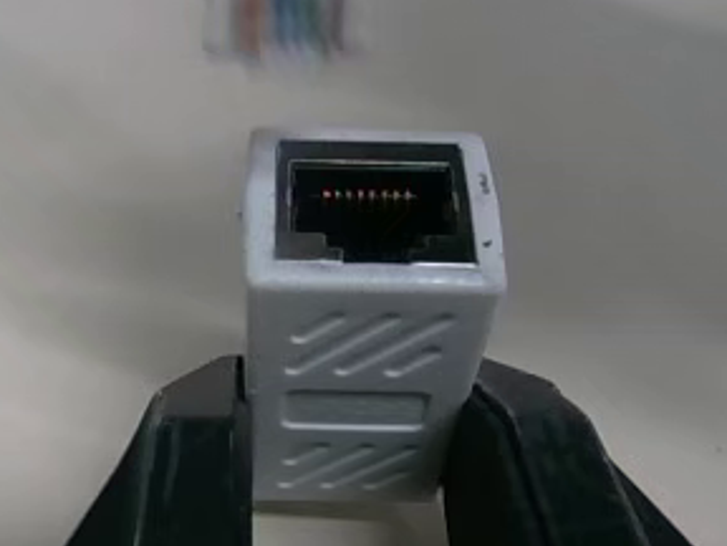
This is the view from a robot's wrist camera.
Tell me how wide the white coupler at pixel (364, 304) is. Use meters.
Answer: About 0.020 m
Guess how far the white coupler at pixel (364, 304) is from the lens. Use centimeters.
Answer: About 8.0 cm
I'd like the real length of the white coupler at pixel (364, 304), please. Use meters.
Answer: About 0.036 m
